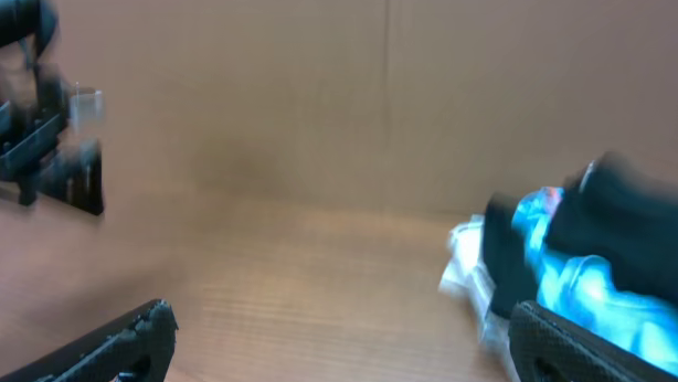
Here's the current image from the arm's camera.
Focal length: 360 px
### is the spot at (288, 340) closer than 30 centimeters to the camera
nope

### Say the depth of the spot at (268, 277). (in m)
0.552 meters

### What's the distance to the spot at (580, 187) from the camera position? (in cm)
38.4 centimeters

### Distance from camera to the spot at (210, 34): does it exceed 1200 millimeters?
nope

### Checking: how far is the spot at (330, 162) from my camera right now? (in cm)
63.7 centimeters

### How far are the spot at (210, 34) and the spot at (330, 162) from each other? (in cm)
28.2 centimeters

